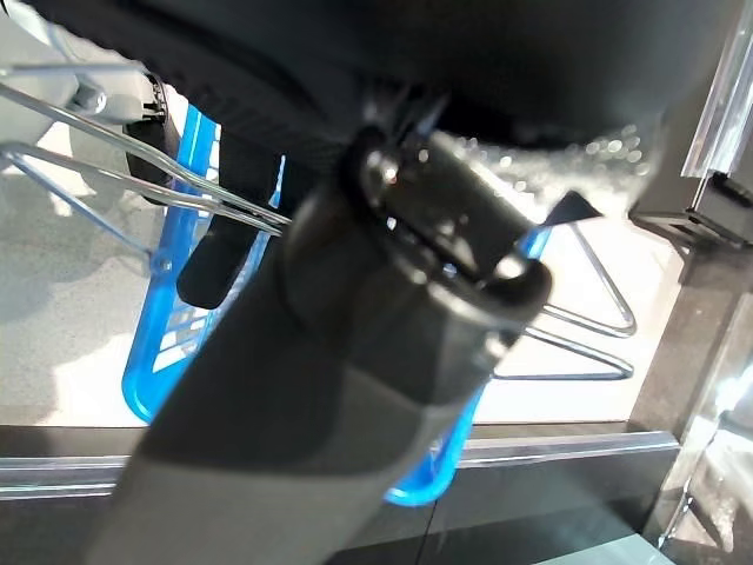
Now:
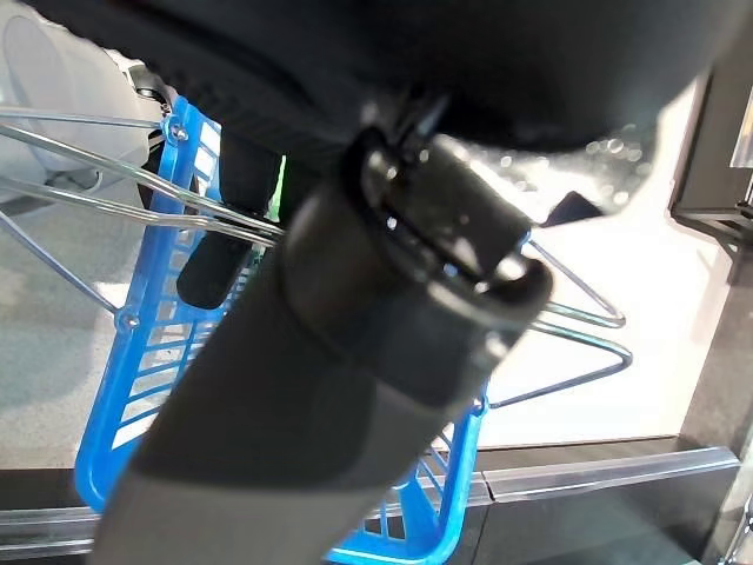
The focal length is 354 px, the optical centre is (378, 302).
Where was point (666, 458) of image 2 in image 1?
[613, 438]
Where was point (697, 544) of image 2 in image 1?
[639, 519]
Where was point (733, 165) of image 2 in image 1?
[684, 173]
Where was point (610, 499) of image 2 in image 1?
[558, 471]
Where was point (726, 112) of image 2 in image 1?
[683, 124]
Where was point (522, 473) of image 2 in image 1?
[480, 444]
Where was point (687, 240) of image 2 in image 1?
[643, 241]
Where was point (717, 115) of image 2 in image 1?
[675, 127]
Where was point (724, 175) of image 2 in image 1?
[677, 183]
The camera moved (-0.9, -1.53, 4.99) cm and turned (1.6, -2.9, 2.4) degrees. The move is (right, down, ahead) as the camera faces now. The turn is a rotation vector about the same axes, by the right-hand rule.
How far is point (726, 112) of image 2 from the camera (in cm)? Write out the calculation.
Same point in image 1: (683, 124)
Lens distortion: too large to triangulate
Depth ≈ 69.1 cm
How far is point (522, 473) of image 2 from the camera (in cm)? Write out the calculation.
Same point in image 1: (480, 444)
Lens distortion: small
With the camera's turn undone = (480, 444) rotated by (-1.6, 2.9, -2.4) degrees = (507, 453)
Disparity in y = 453 − 473 = -20 px
Pixels from centre = 453 − 302 = 151 px
Depth = (focal length × move down − pixels from centre × move ahead) ÷ disparity = (354 × (-1.53) − 151 × 4.99) ÷ (-20) = (-541.62 − 753.49) ÷ (-20) = -1295.11 ÷ (-20) = 64.8 cm
